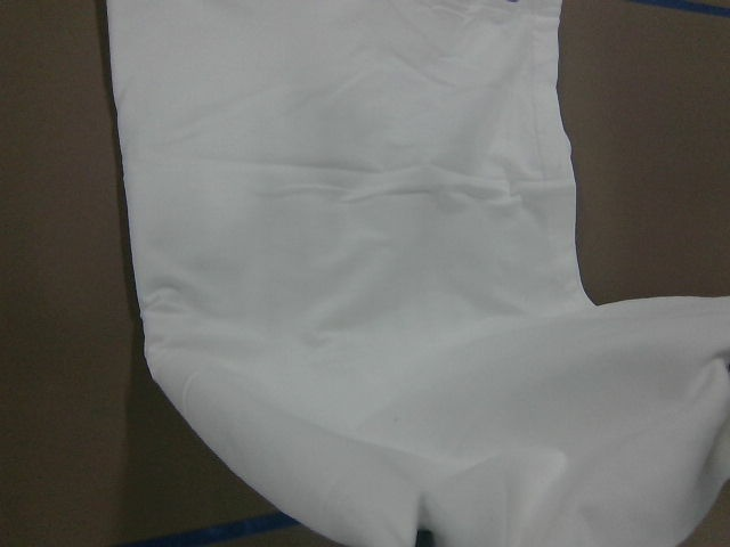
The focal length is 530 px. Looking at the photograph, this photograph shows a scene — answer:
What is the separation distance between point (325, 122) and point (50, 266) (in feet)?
0.649

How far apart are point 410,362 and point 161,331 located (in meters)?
0.160

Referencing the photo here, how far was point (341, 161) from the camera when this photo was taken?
373mm

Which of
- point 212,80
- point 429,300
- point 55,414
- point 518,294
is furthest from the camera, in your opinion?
point 518,294

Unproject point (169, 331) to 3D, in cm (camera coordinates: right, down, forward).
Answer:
(-12.2, 3.4, 32.9)

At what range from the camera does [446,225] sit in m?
0.403

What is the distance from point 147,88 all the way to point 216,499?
0.266m

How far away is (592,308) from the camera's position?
43.2 cm

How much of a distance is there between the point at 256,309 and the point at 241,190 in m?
0.078

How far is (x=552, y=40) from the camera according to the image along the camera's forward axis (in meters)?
0.460

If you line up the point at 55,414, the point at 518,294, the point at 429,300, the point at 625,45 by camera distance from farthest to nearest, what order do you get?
the point at 625,45 → the point at 518,294 → the point at 429,300 → the point at 55,414

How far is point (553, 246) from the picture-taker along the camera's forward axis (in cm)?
44.0

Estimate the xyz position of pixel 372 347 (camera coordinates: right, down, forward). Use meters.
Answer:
(0.005, 0.048, 0.361)

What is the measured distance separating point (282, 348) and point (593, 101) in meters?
0.354

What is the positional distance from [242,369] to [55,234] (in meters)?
0.139

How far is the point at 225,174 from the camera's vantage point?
346 millimetres

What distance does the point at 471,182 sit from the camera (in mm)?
412

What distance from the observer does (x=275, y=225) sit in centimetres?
35.4

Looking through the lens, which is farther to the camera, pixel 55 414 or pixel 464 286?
pixel 464 286

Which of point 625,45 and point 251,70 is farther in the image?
point 625,45

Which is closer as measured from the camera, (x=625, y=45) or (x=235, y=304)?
(x=235, y=304)

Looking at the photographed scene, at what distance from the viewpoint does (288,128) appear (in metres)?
0.364

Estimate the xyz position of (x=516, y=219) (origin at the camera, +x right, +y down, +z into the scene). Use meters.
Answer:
(0.121, -0.046, 0.427)
